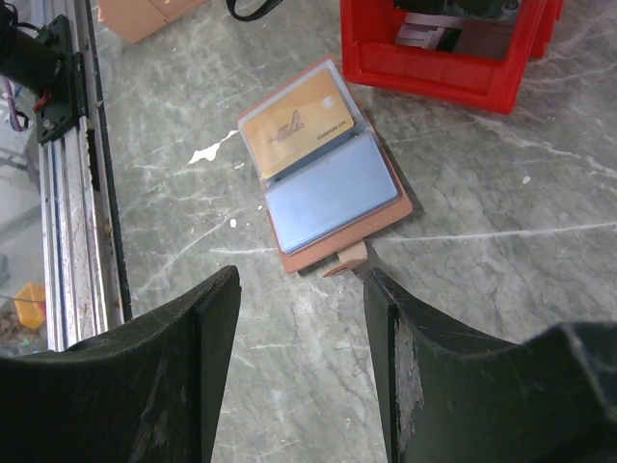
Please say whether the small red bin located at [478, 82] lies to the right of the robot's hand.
yes

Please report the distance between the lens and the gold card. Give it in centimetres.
29.8 centimeters

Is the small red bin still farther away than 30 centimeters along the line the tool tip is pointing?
no

